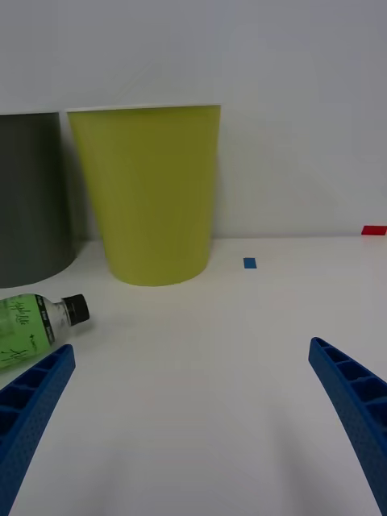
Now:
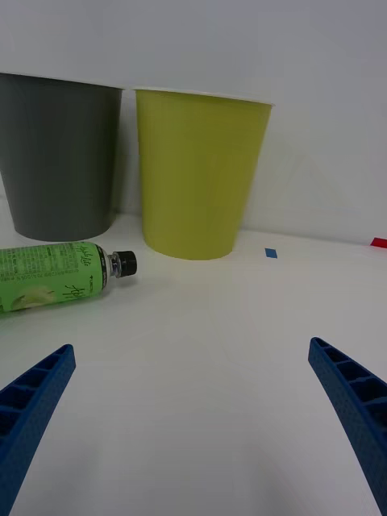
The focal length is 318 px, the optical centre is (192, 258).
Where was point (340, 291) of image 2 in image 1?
[327, 299]
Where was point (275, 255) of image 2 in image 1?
[254, 265]
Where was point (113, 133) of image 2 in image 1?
[55, 161]
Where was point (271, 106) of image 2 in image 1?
[219, 106]
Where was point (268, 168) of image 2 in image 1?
[235, 170]
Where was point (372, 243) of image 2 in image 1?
[362, 232]
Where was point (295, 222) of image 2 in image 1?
[275, 222]
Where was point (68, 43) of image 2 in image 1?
out of view
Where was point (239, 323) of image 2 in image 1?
[209, 362]
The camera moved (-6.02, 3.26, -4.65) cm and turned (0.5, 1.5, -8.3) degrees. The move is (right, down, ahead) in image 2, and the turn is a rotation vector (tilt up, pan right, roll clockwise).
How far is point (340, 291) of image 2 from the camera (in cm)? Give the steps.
Match in image 1: (327, 299)
Lens distortion: small
With the camera's turn undone = (327, 299) rotated by (-0.5, -1.5, 8.3) degrees = (310, 320)
Disparity in x = 310 - 340 = -30 px
Pixels from centre = 310 - 192 = 118 px
Depth = (focal length * move right - pixels from centre * move ahead) / disparity = (318 * (-6.02) - 118 * (-4.65)) / (-30) = (-1914.36 - (-548.7)) / (-30) = -1365.66 / (-30) = 45.5 cm
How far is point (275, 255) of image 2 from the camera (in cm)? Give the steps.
Match in image 1: (254, 265)
Lens distortion: small
With the camera's turn undone = (254, 265) rotated by (-0.5, -1.5, 8.3) degrees = (244, 276)
Disparity in x = 244 - 275 = -31 px
Pixels from centre = 244 - 192 = 52 px
Depth = (focal length * move right - pixels from centre * move ahead) / disparity = (318 * (-6.02) - 52 * (-4.65)) / (-31) = (-1914.36 - (-241.8)) / (-31) = -1672.56 / (-31) = 54.0 cm
